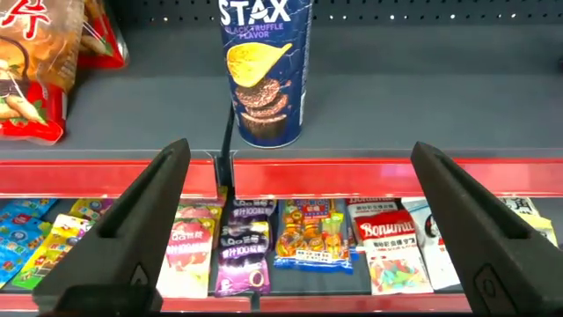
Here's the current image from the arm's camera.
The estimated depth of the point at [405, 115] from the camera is 31cm.
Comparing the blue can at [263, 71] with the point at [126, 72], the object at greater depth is the point at [126, 72].
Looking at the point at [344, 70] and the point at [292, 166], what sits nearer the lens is the point at [292, 166].
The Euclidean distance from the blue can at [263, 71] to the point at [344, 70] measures 19cm.
